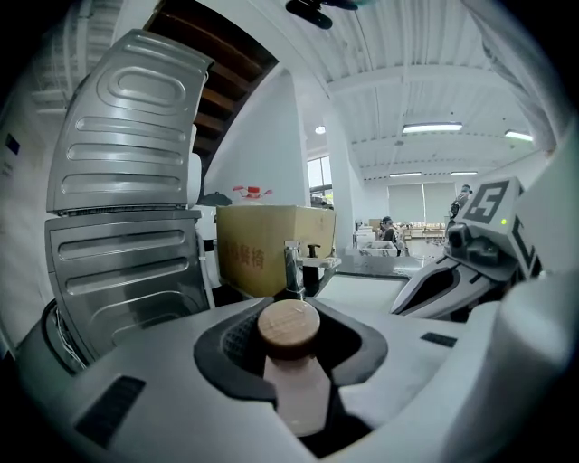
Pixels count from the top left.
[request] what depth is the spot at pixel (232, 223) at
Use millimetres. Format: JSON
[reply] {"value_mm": 671}
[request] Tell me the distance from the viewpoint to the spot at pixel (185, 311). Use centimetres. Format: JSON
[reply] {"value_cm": 37.7}
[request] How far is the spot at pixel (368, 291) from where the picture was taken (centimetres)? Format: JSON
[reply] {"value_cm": 43.1}
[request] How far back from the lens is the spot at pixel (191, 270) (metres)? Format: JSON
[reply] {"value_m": 0.417}
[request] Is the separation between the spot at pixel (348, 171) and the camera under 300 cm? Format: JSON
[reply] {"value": true}
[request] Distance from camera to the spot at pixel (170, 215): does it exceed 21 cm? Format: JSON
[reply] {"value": true}
